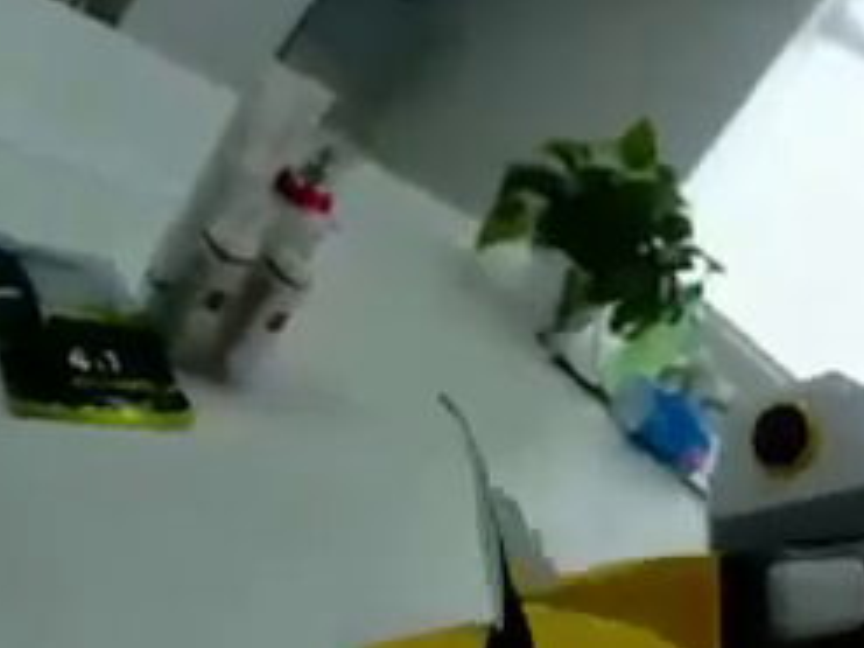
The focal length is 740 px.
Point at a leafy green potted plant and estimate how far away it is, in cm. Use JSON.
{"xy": [603, 204], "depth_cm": 115.6}
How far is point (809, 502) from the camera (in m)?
0.225
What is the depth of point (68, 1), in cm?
163.1
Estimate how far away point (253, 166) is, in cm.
41.6
